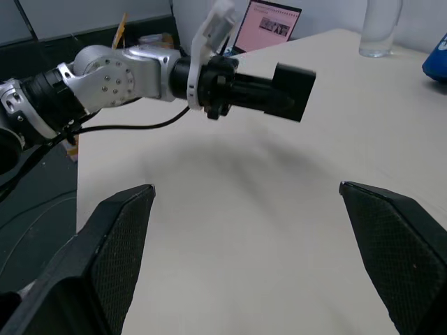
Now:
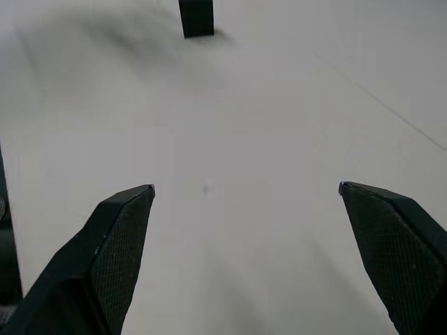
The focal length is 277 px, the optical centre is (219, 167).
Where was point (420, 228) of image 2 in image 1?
on the gripper
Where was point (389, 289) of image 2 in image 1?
on the gripper
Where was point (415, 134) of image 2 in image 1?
out of view
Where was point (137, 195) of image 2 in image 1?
on the gripper
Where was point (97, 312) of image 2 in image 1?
on the gripper
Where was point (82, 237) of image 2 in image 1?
on the gripper
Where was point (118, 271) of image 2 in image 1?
on the gripper
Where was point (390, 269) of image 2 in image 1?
on the gripper
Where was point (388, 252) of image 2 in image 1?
on the gripper
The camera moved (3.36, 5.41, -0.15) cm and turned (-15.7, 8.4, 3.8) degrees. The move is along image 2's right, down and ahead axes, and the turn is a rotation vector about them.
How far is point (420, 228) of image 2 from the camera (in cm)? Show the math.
Same point in image 1: it moves with the camera, so can't triangulate
Depth by eye ≈ 6.5 cm
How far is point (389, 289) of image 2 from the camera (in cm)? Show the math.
Same point in image 1: it moves with the camera, so can't triangulate
Depth by eye ≈ 7.3 cm
